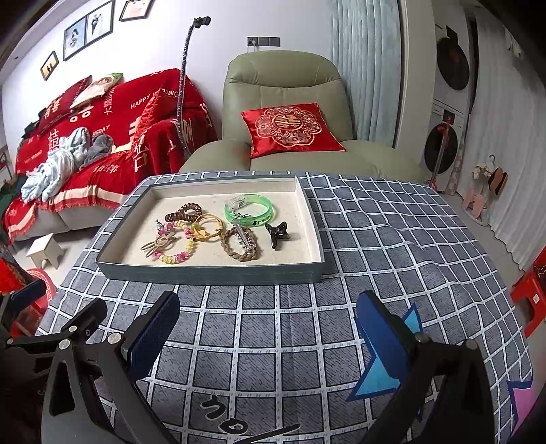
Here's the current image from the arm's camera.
the depth at point (261, 383)?
A. 14.7 cm B. 61.8 cm C. 38.3 cm D. 23.7 cm
-> A
What depth does the camera see point (307, 332) at?
A. 18.4 cm B. 34.1 cm C. 116.3 cm D. 63.0 cm
-> A
Is it point (241, 111) or point (203, 199) that's closer to the camera?
A. point (241, 111) B. point (203, 199)
-> B
Which is closer: point (373, 170), point (217, 342)?
A. point (373, 170) B. point (217, 342)
-> B
Can you tell how far point (209, 232) is from the camera?
A. 29.5 cm B. 115.8 cm C. 46.5 cm D. 73.4 cm
-> A
Measure point (241, 111) to point (217, 342), straight line.
A. 81.5 cm B. 115.2 cm
-> B
Calculate the distance from point (307, 332) to point (209, 232).
A. 11.4 cm B. 19.1 cm
-> B
